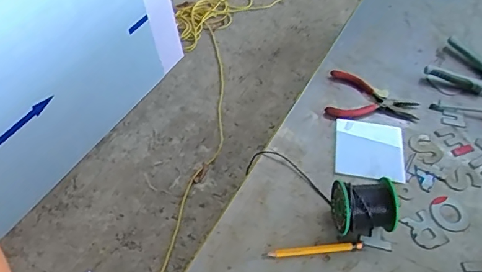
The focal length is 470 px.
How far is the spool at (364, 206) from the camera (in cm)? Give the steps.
Opposite edges: (330, 206), (399, 206)
Physical size across the view ≈ 9.1 cm
Apparent size = 399 - 330 = 69 px
Distance from the camera = focal length · physical size / apparent size = 470 · 9.1 / 69 = 62.0 cm
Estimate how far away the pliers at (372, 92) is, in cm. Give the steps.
Opposite edges: (326, 107), (414, 120)
Physical size across the view ≈ 14.9 cm
Apparent size = √((414 - 326)² + (120 - 107)²) = 89 px
Distance from the camera = focal length · physical size / apparent size = 470 · 14.9 / 89 = 78.7 cm
